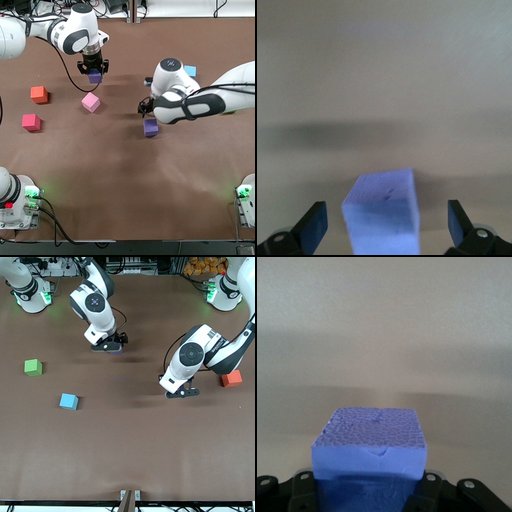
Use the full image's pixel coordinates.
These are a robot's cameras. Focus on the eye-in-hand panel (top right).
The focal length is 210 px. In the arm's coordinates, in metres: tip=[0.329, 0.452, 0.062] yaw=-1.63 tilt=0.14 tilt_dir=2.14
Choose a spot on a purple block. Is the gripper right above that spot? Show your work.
Purple block: pixel (384, 212)
Where the gripper would land: (388, 203)
Error right in the image ≈ -0.002 m
Error up in the image ≈ -0.005 m
Image right, in the arm's axes = (cos(yaw), sin(yaw)) = (cos(-1.63), sin(-1.63)) = (-0.059, -0.998)
Image up, in the arm's axes = (-sin(yaw), cos(yaw)) = (0.998, -0.059)
Move = error right × image right + error up × image up = -0.002 × (-0.059, -0.998) + (-0.005) × (0.998, -0.059) = (-0.005, 0.002) m
New position = tip + move = (0.329, 0.452) + (-0.005, 0.002) = (0.324, 0.454) m
Distance to move = √((-0.005)² + 0.002²) = 0.005 m
Lined up (within 0.02 m)? 0.005 < 0.02, so yes
